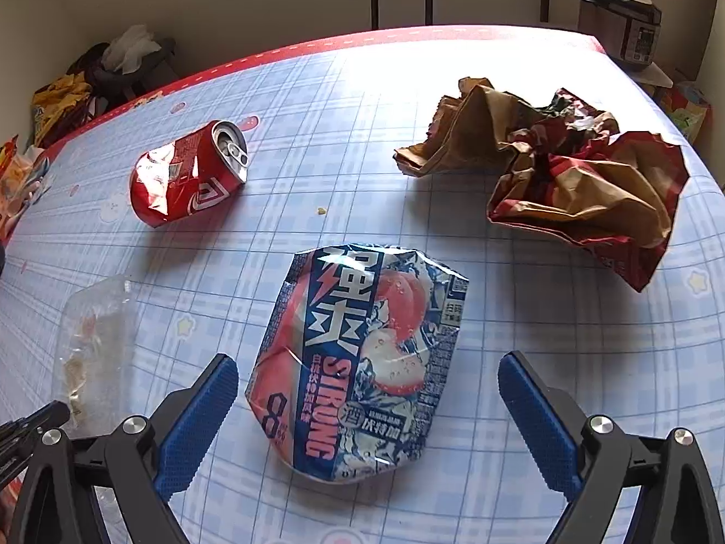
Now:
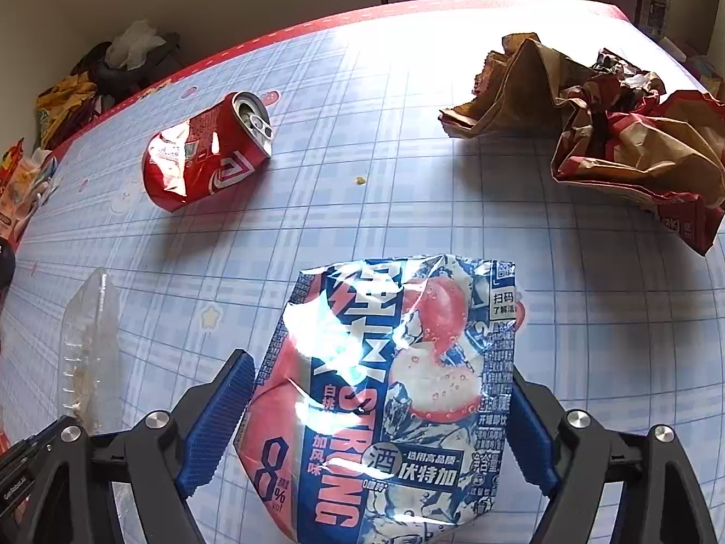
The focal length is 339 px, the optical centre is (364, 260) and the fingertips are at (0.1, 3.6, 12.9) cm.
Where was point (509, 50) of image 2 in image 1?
[464, 93]
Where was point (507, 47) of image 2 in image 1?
[462, 90]
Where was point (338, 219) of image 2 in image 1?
[299, 245]
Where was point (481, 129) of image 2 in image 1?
[428, 170]
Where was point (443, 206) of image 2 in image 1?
[391, 238]
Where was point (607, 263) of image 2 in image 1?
[539, 296]
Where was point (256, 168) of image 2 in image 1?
[231, 193]
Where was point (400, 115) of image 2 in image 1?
[363, 149]
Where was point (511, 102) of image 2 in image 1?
[458, 145]
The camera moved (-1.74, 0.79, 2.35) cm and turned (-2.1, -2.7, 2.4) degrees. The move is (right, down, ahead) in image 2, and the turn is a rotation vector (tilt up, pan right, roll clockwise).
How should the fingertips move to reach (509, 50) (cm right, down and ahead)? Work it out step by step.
Same point in image 1: (464, 93)
Lens distortion: too large to triangulate
Estimated depth ≈ 14.5 cm
Right of the camera ≈ 7.9 cm
Down from the camera ≈ -11.4 cm
Offset = (right, down, depth) − fingertips = (7.9, -11.4, 14.5) − (0.1, 3.6, 12.9) = (7.8, -15.0, 1.6) cm
Between the fingers? no
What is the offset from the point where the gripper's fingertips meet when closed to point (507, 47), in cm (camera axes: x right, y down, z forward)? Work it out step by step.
Same point in image 1: (462, 90)
Lens distortion: too large to triangulate
Estimated depth ≈ 14.8 cm
Right of the camera ≈ 7.9 cm
Down from the camera ≈ -11.8 cm
Offset = (right, down, depth) − fingertips = (7.9, -11.8, 14.8) − (0.1, 3.6, 12.9) = (7.8, -15.4, 1.9) cm
Between the fingers? no
